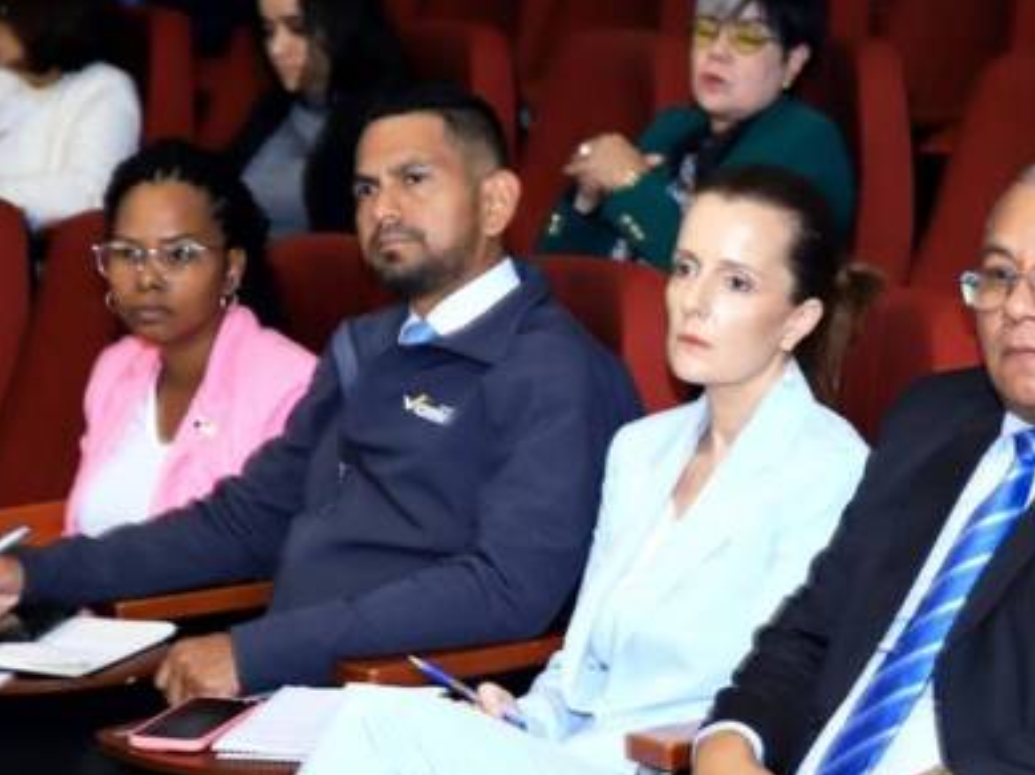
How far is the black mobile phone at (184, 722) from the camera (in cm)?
283.4
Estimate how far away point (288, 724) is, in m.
2.785
